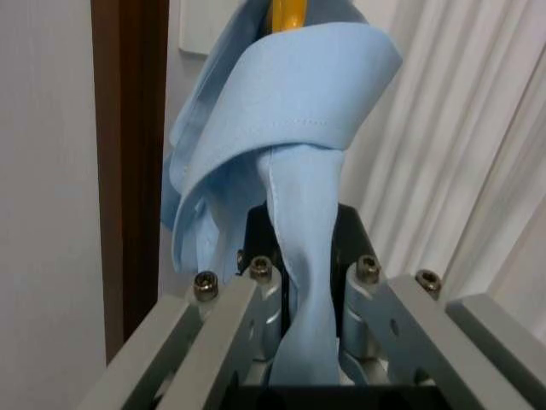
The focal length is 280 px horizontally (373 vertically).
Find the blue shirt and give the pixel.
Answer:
[290,102]

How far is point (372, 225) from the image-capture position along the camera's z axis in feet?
1.663
